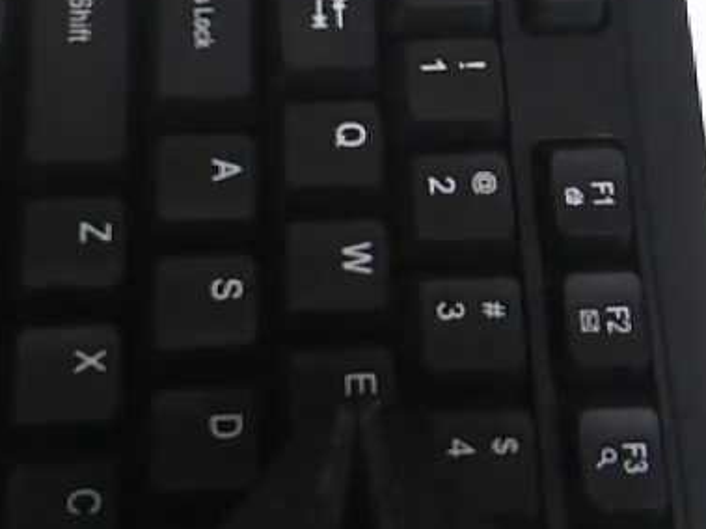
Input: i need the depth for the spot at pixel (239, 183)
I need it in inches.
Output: about 5.5 inches
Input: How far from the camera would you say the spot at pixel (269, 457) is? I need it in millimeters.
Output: about 129 millimeters
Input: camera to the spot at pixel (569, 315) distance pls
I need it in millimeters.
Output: about 134 millimeters
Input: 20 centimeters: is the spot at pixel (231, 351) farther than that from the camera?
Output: no
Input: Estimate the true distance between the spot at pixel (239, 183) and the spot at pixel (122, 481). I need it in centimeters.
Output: about 4.7 centimeters
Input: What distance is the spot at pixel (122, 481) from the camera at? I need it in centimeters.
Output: about 12.8 centimeters
